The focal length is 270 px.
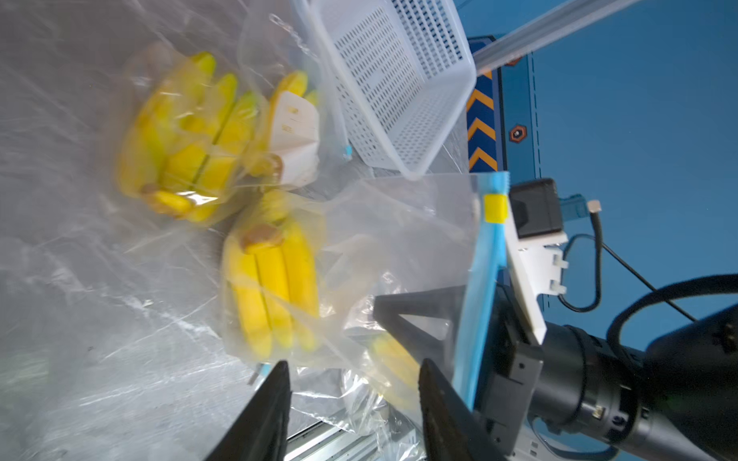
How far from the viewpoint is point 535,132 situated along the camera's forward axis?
703 mm

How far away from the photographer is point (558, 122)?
666 millimetres

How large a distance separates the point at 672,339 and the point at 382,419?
45.6 centimetres

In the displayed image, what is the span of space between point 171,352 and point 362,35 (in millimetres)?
539

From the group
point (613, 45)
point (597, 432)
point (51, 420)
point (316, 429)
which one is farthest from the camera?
point (613, 45)

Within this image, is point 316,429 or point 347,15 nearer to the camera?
point 316,429

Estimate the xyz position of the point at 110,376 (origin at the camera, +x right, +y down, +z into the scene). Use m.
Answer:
(-0.248, 0.131, 0.250)

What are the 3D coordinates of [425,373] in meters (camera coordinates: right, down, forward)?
(0.019, 0.045, 0.093)

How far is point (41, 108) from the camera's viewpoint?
22.1 cm

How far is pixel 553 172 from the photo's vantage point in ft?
2.219

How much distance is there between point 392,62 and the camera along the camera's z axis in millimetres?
539

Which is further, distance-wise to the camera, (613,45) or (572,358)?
(613,45)

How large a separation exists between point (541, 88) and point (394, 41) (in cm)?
41.2

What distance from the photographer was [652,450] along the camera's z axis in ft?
0.517

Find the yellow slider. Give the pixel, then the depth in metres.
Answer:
[495,207], 0.140 metres

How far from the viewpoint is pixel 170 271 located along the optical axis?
28.4 centimetres

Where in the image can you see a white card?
(294, 131)

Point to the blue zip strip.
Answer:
(484, 277)

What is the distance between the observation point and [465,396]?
0.463ft

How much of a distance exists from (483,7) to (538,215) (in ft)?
2.229

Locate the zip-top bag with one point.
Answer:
(397,220)
